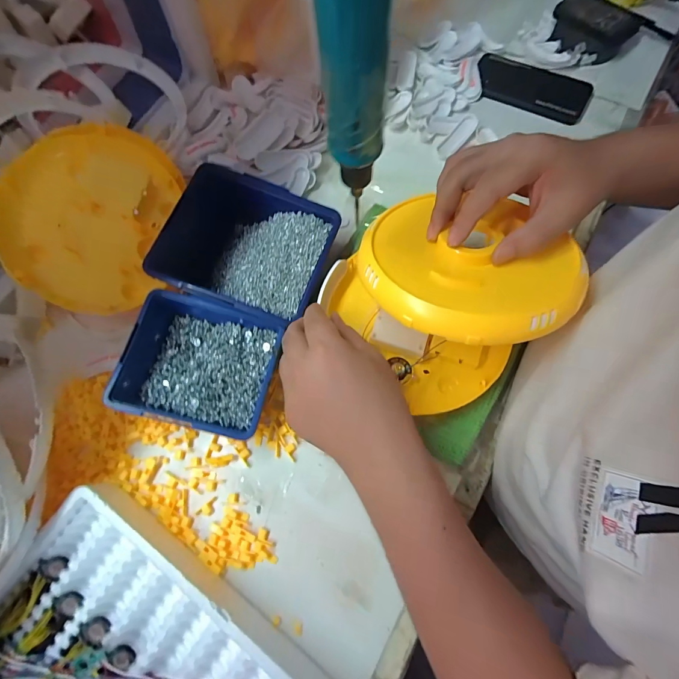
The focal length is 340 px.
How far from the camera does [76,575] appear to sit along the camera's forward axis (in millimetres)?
305

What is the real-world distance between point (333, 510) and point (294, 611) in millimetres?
88

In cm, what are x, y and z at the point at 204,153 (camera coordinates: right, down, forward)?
(-18.0, -24.7, 45.3)

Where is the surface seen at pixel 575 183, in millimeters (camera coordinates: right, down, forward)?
(175, -115, 252)

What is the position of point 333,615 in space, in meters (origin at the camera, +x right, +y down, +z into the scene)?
(-0.006, 0.243, 0.300)

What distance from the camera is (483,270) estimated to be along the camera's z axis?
26.7 cm

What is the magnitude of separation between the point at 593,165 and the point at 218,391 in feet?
1.198

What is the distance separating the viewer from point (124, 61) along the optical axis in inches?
17.88

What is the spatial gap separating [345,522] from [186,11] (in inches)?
24.57

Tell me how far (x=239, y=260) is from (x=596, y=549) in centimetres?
38.5

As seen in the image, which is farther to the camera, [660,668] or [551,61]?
[551,61]

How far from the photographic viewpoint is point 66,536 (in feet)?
1.036

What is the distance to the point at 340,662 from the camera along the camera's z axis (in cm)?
29.0

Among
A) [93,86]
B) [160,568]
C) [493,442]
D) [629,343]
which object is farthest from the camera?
[93,86]

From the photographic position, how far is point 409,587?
22.9 centimetres

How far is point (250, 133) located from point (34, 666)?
569 mm

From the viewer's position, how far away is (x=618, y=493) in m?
0.183

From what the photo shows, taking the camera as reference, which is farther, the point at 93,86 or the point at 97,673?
the point at 93,86

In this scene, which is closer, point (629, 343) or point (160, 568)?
point (629, 343)

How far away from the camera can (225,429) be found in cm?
31.7

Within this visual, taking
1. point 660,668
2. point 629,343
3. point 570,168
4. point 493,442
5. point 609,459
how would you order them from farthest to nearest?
1. point 493,442
2. point 570,168
3. point 629,343
4. point 609,459
5. point 660,668

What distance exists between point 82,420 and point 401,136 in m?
0.519

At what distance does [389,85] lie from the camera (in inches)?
18.50
